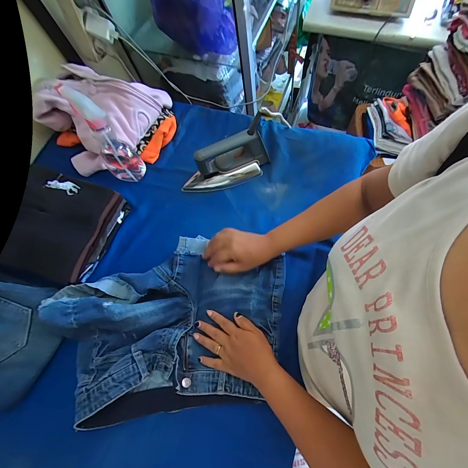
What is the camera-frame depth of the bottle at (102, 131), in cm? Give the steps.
Edges: (64, 84), (136, 182)
True span parallel to the image plane ≈ 26.8 cm
Apparent span = √((136 − 64)² + (182 − 84)²) = 122 px
Focal length ≈ 230 px
Depth = focal length × true span ÷ apparent span = 230 × 26.8 ÷ 122 = 50.5 cm
